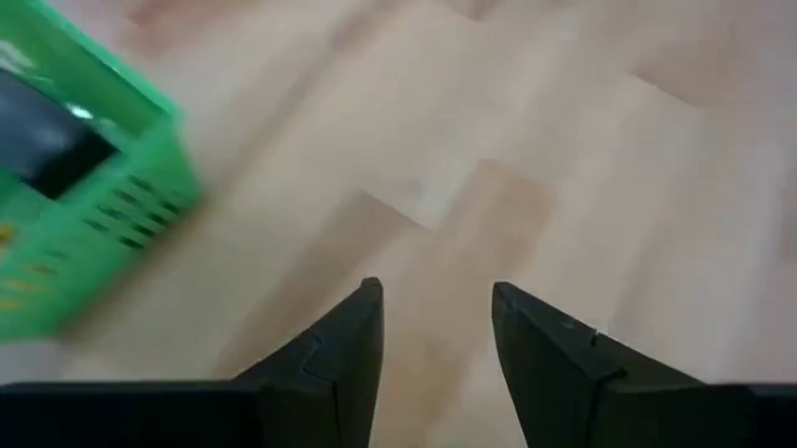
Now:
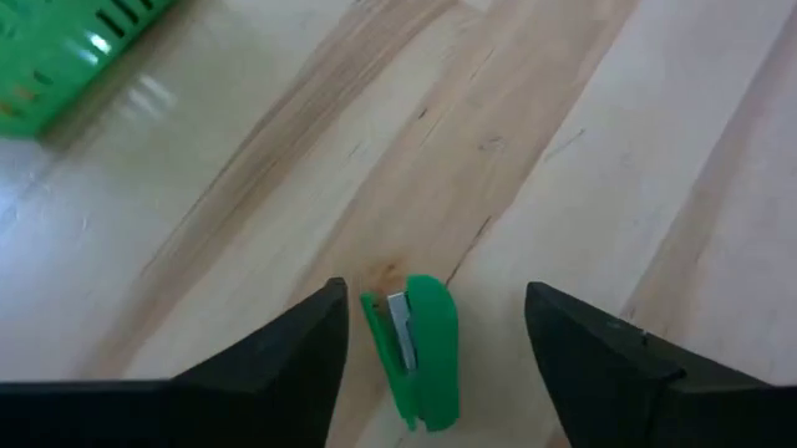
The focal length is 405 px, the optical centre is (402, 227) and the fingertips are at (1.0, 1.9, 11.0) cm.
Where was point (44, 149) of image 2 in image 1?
[63, 345]
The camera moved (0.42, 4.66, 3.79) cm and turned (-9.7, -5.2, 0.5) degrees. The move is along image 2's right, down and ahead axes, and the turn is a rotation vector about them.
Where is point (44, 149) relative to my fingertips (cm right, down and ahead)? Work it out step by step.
Match in image 1: (63, 345)
Lens distortion: small
With the camera's turn undone = (63, 345) rotated by (9.7, 5.2, -0.5) degrees = (131, 271)
Disparity in y = 271 - 149 = 122 px
Pixels from centre = 271 - 227 = 44 px
Depth = (focal length * move down - pixels from centre * move ahead) / disparity = (405 * 4.66 - 44 * 3.79) / 122 = (1887.3 - 166.76) / 122 = 1720.54 / 122 = 14.1 cm
Right of the camera ≈ -12.7 cm
Down from the camera ≈ -2.8 cm
Offset = (right, down, depth) - fingertips = (-12.7, -2.8, 14.1) - (1.0, 1.9, 11.0) = (-13.7, -4.7, 3.1) cm
Would the fingertips close on that exact spot? no
